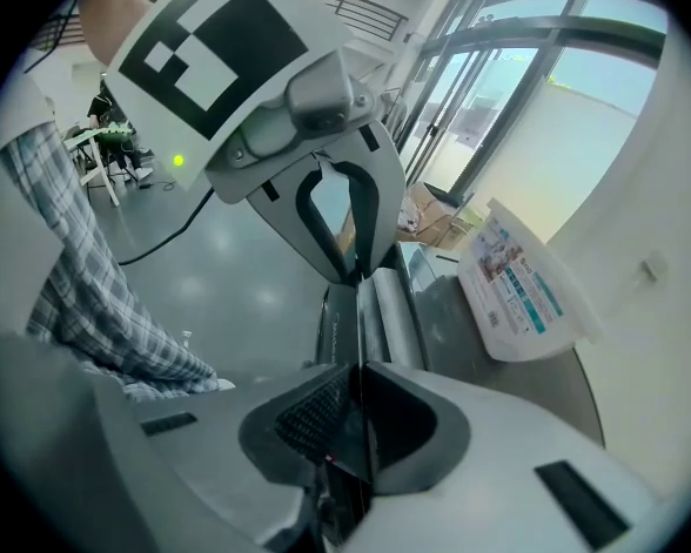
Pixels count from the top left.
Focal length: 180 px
Question: How far back from the lens is pixel (485,296) (cm)? A rough figure will do.
Answer: Pixel (485,296) sits 14cm from the camera.

Question: Find the distance between pixel (425,126) and the camera. Answer in cm. A rough figure will do.
Answer: In this image, the depth of pixel (425,126) is roughly 172cm.

Question: What's the depth to pixel (511,344) (cm)? A rough figure will do.
Answer: Pixel (511,344) has a depth from the camera of 10cm.

Question: When you look at this picture and think about how far things are from the camera, which would you say is nearer, pixel (413,265) or pixel (362,218)?
Answer: Looking at pixel (413,265) and pixel (362,218), what sits nearer the lens is pixel (362,218).

Question: the depth at pixel (440,368) (cm)? A rough figure will do.
Answer: The camera sees pixel (440,368) at a depth of 11cm.

Question: How far does the camera sit from pixel (312,183) (cm)? A rough figure will do.
Answer: The distance between the lens and pixel (312,183) is 11cm.

Question: How much is the distance from pixel (511,344) to pixel (425,126) (cm)? A rough figure will do.
Answer: Taking depth into account, pixel (511,344) and pixel (425,126) are 270cm apart.

